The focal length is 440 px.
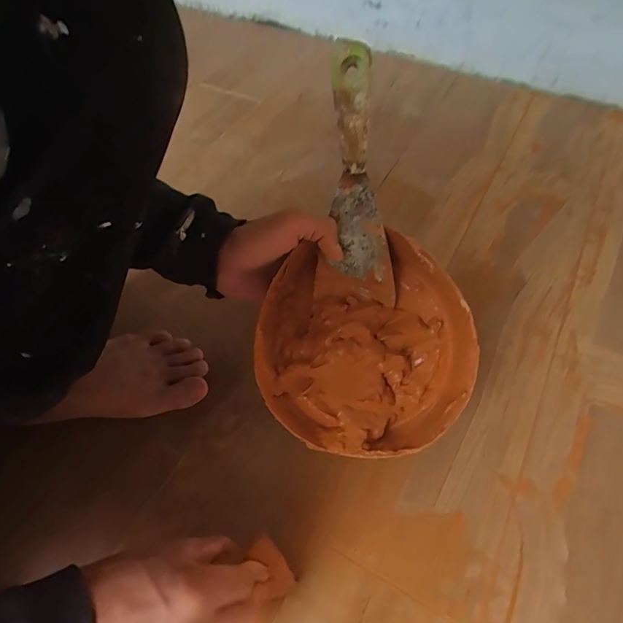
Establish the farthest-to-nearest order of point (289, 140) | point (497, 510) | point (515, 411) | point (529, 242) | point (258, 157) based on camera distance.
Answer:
point (289, 140)
point (258, 157)
point (529, 242)
point (515, 411)
point (497, 510)

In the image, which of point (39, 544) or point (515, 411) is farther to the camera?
point (515, 411)

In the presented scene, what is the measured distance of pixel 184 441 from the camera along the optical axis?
45.4 cm

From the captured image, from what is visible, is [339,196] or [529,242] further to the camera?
[529,242]

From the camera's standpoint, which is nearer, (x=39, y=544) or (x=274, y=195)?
(x=39, y=544)

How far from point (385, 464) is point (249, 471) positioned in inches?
5.33

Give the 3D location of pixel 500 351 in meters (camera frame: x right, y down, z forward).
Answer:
(0.223, 0.047, 0.517)

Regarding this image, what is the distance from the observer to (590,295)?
569mm

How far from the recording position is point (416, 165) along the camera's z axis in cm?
77.5

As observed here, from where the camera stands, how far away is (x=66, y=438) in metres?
0.412

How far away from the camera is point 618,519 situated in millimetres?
405

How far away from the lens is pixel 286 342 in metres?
0.381

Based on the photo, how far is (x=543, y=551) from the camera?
1.292 feet

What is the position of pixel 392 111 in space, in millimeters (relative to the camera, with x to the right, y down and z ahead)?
(162, -403, 880)

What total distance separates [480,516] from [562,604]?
8.8 centimetres

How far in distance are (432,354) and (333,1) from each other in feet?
3.053

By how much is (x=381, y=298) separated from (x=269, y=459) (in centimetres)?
20.0

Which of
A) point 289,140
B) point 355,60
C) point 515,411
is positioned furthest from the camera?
point 289,140

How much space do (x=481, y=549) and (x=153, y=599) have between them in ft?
0.920

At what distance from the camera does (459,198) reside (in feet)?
2.213

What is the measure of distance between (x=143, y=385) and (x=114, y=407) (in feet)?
0.111

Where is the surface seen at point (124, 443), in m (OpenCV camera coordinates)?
(-0.187, 0.132, 0.435)

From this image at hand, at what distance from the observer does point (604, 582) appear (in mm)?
377
